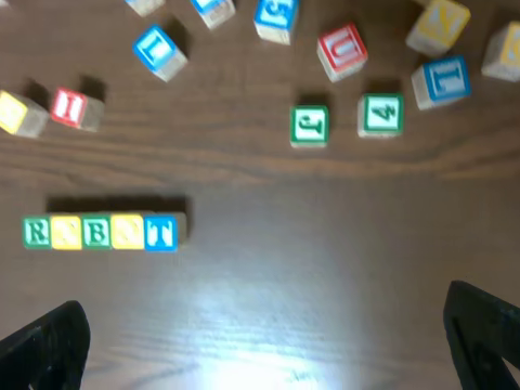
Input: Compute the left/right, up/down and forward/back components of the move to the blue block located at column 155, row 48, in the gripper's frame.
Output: Measured from the fingertips in the gripper's frame, the blue block located at column 155, row 48 lies 8.7 cm left, 6.0 cm up and 25.4 cm forward.
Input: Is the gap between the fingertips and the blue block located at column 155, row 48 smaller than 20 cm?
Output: no
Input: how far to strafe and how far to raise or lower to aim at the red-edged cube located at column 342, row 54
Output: Needs 7.0 cm right and 5.6 cm up to point at the red-edged cube located at column 342, row 54.
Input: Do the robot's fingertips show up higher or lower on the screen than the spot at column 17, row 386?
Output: The robot's fingertips are higher in the photo.
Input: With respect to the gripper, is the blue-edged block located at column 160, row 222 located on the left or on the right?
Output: That's left.
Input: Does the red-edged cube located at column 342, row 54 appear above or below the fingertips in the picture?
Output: In the picture, the red-edged cube located at column 342, row 54 is above the fingertips.
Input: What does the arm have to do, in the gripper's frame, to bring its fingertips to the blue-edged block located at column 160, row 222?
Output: The hand-frame displacement from the fingertips to the blue-edged block located at column 160, row 222 is 8.3 cm left, 8.1 cm down and 19.8 cm forward.
